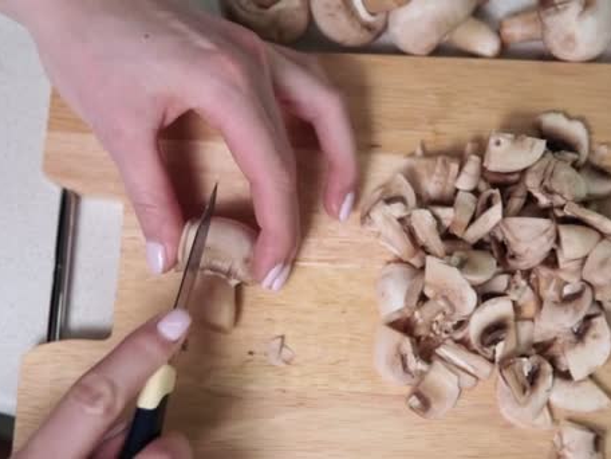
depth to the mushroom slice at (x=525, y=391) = 49.3 cm
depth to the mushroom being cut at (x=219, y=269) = 48.8 cm
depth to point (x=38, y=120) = 53.2 cm
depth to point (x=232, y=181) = 51.2 cm
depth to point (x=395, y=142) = 52.0 cm
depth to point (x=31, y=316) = 51.5 cm
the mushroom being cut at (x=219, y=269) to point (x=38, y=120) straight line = 11.1 cm
